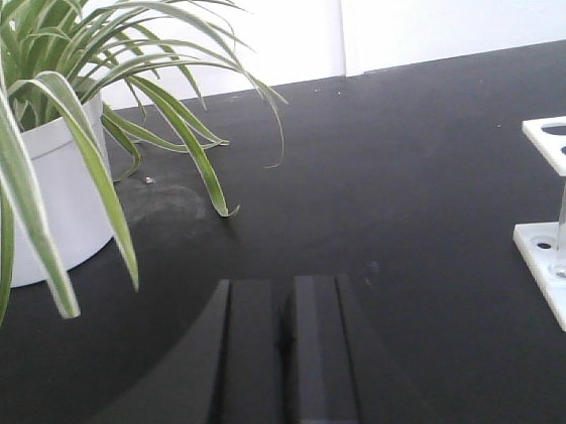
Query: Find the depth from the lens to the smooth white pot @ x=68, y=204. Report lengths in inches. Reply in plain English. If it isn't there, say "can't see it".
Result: Seen from the camera, the smooth white pot @ x=68, y=204 lies at a depth of 15.7 inches.
